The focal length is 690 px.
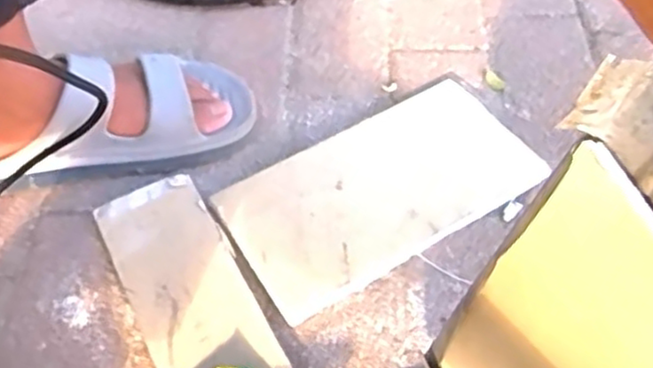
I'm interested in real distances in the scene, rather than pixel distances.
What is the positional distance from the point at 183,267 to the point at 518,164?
0.29 metres

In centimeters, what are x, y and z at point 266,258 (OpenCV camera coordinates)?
(-4.7, 5.8, 54.1)

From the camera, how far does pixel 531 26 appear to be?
0.72 metres

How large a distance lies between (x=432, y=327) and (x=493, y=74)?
0.28 metres

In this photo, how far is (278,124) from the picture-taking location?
64.7cm

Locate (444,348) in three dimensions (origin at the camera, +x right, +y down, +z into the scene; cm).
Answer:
(7.7, 10.7, 44.8)

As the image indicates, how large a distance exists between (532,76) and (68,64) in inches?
16.58

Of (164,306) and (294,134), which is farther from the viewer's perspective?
(294,134)

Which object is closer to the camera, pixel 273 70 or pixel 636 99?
pixel 636 99

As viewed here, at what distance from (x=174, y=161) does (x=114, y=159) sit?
49 millimetres

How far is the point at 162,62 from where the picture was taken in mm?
622

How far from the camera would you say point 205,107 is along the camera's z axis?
23.83 inches

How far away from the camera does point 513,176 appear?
58.2cm

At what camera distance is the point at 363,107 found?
0.65 m

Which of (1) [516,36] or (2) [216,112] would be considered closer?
(2) [216,112]

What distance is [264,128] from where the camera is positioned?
64.4cm

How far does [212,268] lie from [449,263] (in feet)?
0.61

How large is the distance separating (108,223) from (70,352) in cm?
10.8

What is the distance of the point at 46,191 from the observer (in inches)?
23.59

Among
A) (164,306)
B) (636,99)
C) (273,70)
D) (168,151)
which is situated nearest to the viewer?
(636,99)

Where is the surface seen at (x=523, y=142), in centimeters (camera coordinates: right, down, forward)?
(17.4, -3.7, 60.9)

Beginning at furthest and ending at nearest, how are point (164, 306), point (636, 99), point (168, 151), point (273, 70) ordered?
point (273, 70), point (168, 151), point (164, 306), point (636, 99)

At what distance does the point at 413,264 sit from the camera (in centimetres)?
54.4
